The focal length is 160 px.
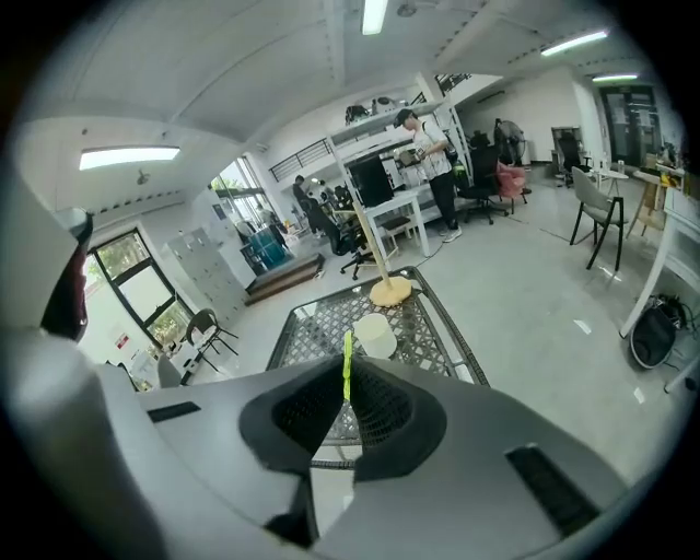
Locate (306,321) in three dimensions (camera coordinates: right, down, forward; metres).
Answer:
(-0.191, 0.187, 0.681)

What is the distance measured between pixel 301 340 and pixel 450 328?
0.505 metres

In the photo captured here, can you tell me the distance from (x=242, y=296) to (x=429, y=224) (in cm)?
381.0

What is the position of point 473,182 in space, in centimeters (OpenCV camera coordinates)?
(193.8, -152.2, 207.3)

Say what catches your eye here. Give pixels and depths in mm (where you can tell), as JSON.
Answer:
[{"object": "star stick", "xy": [346, 368]}, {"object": "peg", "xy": [391, 290], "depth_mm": 571}, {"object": "pale yellow cup", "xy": [374, 337], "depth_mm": 350}, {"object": "metal lattice table", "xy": [308, 323], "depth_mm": 664}]

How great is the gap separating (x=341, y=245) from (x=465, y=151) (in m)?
2.509

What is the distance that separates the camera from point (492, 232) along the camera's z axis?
1.681m

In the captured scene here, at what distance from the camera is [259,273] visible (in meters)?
3.923

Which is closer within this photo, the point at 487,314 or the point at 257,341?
the point at 487,314

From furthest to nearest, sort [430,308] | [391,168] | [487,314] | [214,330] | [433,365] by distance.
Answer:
[391,168], [214,330], [487,314], [430,308], [433,365]

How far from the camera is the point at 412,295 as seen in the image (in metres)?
0.542

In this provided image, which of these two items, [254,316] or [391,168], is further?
[254,316]

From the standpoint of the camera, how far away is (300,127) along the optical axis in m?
5.391

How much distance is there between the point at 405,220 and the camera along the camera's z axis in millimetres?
2061

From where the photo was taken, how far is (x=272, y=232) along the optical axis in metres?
4.052

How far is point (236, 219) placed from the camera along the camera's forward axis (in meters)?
4.336

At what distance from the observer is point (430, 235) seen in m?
2.236

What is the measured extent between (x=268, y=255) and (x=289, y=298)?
1.958 meters
